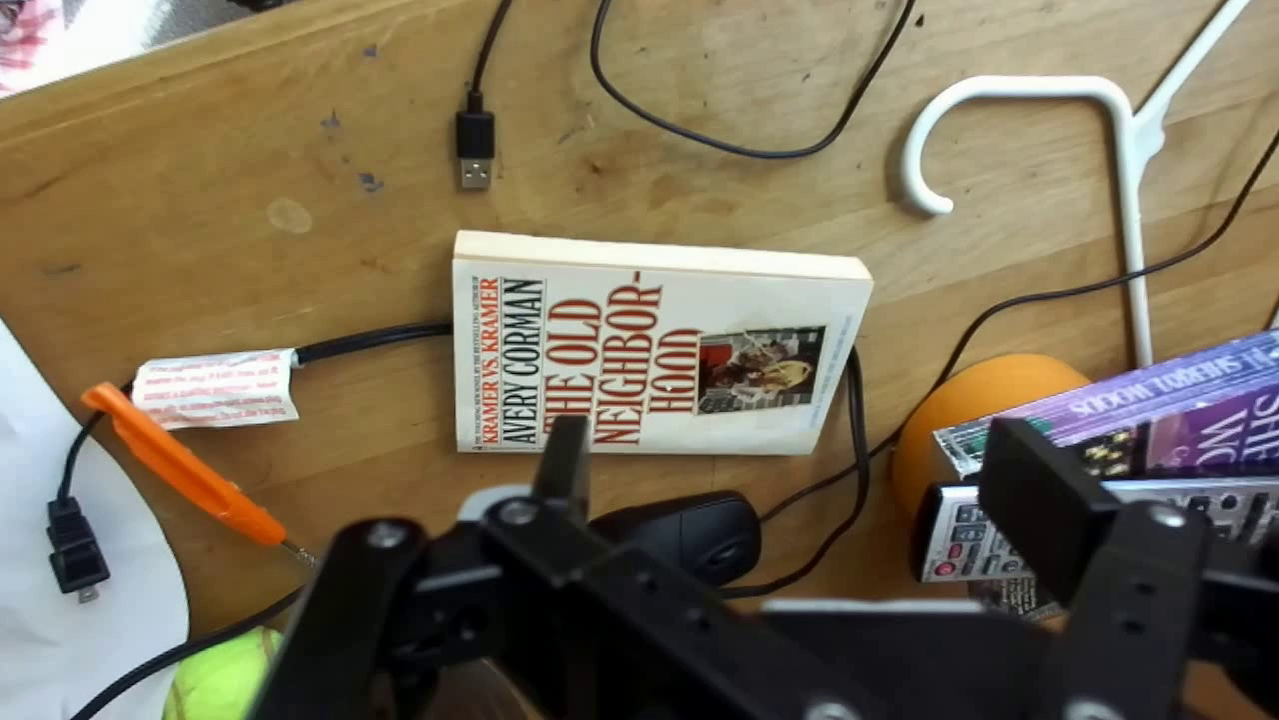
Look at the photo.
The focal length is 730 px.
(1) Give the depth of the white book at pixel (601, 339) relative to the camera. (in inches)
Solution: around 12.5 inches
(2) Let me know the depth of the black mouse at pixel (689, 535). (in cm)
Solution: around 38.0 centimetres
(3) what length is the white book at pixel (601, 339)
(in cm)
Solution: around 17.8 centimetres
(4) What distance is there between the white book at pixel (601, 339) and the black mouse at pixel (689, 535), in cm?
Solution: around 12.5 centimetres
